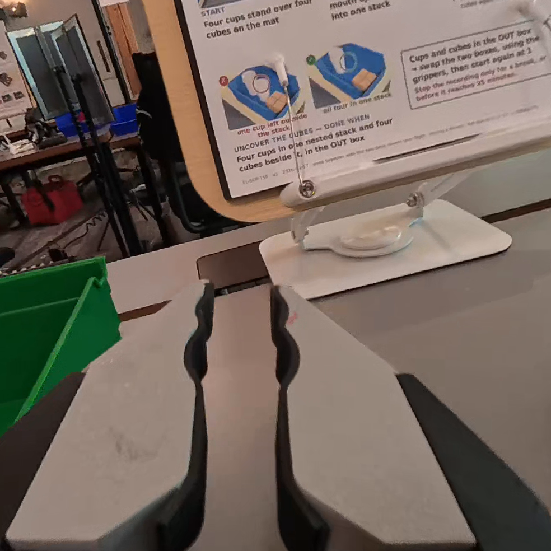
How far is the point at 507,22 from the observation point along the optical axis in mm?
362

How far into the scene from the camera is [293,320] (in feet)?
0.37

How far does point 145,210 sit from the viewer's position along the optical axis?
3431 millimetres

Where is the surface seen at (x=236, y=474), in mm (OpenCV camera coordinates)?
(-24, 118, 251)

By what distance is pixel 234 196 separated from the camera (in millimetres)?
330

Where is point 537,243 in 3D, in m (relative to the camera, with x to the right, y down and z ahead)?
(0.236, -0.024, 0.438)

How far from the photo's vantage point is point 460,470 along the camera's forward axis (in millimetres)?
73

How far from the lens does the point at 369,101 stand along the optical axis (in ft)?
1.14

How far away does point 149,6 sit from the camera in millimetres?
322

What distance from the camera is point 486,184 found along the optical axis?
1.949 ft

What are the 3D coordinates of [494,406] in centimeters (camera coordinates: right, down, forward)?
(12.7, 8.0, 26.8)

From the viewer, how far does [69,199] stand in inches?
152.05
